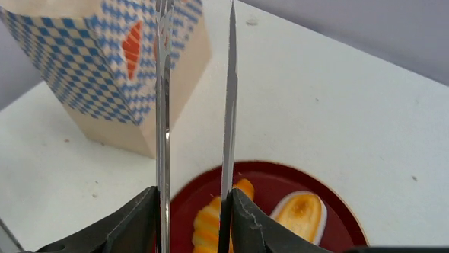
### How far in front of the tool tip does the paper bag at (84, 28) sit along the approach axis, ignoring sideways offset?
21 cm

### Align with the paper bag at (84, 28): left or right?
left

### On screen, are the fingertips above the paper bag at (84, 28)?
no

